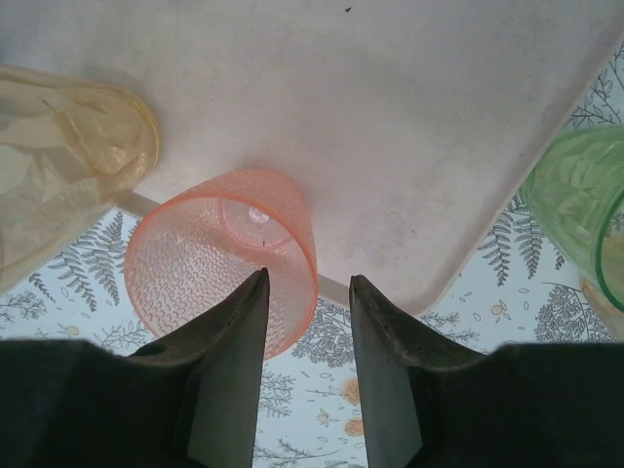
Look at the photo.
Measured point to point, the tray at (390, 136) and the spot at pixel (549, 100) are 8.8 centimeters apart.
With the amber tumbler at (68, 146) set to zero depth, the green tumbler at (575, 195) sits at 3.5 centimeters.
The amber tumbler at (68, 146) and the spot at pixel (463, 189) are 20.1 centimeters apart.
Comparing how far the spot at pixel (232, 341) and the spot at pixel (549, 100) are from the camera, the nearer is the spot at pixel (232, 341).
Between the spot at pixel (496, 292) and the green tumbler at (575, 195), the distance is 10.5 centimeters.
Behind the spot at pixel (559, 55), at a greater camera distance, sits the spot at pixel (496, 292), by 5.7 centimeters.
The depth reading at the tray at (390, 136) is 22.1 centimeters.
